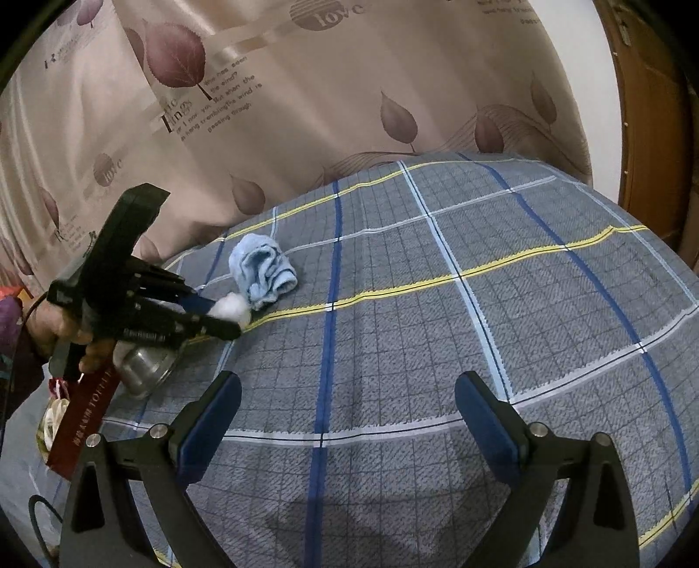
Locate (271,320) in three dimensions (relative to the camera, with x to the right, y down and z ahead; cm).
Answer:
(-6.7, 2.0, 23.0)

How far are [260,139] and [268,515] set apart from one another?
430 mm

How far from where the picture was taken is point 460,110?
1.091ft

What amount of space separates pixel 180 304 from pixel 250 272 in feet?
0.27

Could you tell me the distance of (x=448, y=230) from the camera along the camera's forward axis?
9.39 inches

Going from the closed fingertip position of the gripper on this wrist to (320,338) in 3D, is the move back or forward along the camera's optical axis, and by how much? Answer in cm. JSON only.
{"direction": "forward", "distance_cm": 6.7}

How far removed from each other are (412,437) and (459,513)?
0.05 metres

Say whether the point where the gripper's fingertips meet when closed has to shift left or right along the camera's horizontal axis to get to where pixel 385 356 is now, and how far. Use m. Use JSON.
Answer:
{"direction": "right", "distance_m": 0.023}

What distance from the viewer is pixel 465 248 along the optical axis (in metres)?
0.21

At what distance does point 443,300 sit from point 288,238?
0.758 ft

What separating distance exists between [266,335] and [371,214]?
0.19m

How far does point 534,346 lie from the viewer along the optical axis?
128 millimetres

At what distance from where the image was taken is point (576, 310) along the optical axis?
12.9 cm

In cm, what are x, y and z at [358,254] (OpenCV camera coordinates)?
(1.1, -4.1, 26.2)

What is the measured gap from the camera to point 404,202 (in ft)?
0.99

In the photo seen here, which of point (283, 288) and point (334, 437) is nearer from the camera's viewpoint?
point (334, 437)

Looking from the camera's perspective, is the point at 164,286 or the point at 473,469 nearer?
the point at 473,469

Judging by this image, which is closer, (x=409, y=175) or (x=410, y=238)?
(x=410, y=238)

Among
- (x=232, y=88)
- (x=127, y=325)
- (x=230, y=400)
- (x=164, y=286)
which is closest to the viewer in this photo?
(x=230, y=400)

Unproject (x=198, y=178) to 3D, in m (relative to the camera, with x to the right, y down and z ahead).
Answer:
(-0.256, -0.202, 0.377)

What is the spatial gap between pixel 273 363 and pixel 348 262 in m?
0.12

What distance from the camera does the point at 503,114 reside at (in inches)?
12.66

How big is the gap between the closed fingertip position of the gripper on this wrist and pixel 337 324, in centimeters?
7.3

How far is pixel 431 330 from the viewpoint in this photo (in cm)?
16.8

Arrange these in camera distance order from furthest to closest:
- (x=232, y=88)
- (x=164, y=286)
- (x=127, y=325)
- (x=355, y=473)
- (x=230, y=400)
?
(x=232, y=88)
(x=164, y=286)
(x=127, y=325)
(x=355, y=473)
(x=230, y=400)

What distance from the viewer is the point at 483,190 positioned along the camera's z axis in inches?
10.29

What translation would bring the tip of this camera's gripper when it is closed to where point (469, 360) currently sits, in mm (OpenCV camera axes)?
(70, 0, 13)
